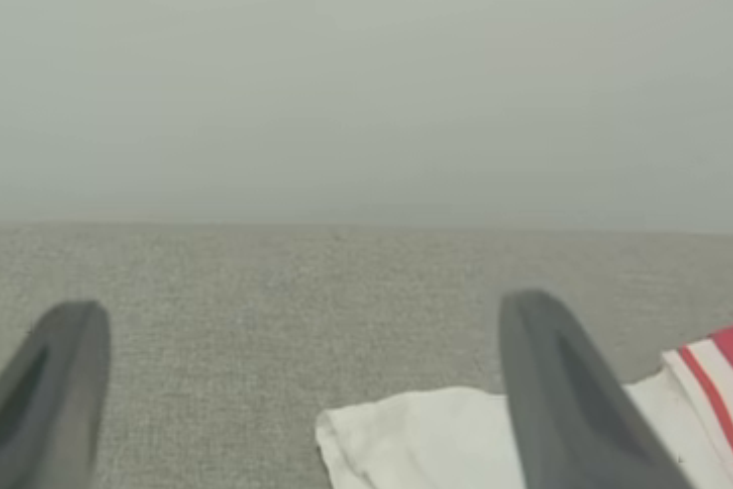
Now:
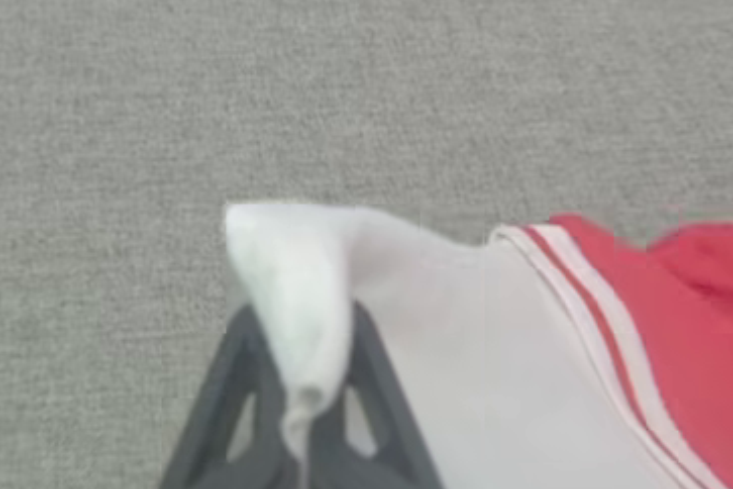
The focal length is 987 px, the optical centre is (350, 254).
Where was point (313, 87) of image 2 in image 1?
[197, 447]
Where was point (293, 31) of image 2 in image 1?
[190, 398]
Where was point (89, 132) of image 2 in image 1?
out of view
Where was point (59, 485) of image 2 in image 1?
out of view
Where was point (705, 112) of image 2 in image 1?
hidden
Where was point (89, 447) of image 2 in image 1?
out of view
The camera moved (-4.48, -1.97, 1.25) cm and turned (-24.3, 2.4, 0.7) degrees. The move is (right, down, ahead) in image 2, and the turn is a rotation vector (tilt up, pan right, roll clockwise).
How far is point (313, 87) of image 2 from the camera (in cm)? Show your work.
Match in image 1: (197, 447)
Lens distortion: small
Without the rotation = (197, 447) rotated by (24.3, -2.4, -0.7) degrees = (152, 24)
Disparity in x = 152 - 313 = -161 px
Pixels from centre = 152 - 350 = -198 px
Depth = (focal length × move right - pixels from centre × move ahead) / disparity = (987 × (-4.48) - (-198) × 1.25) / (-161) = (-4421.76 - (-247.5)) / (-161) = -4174.26 / (-161) = 25.9 cm
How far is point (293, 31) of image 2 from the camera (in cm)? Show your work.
Match in image 1: (190, 398)
Lens distortion: small
Without the rotation = (190, 398) rotated by (24.3, -2.4, -0.7) degrees = (141, -27)
Disparity in x = 141 - 293 = -152 px
Pixels from centre = 141 - 350 = -209 px
Depth = (focal length × move right - pixels from centre × move ahead) / disparity = (987 × (-4.48) - (-209) × 1.25) / (-152) = (-4421.76 - (-261.25)) / (-152) = -4160.51 / (-152) = 27.4 cm
